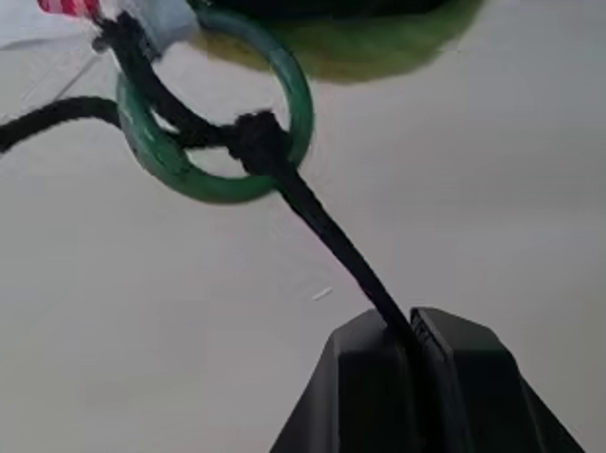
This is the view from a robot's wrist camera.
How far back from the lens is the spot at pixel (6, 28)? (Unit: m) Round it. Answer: 0.48 metres
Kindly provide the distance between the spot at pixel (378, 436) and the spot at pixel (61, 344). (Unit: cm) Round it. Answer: 18 centimetres
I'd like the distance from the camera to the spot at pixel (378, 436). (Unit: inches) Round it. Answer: 3 inches
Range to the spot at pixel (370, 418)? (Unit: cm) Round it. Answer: 7 centimetres
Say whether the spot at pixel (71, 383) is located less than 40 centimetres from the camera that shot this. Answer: yes
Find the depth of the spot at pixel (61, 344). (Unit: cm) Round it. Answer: 23 centimetres
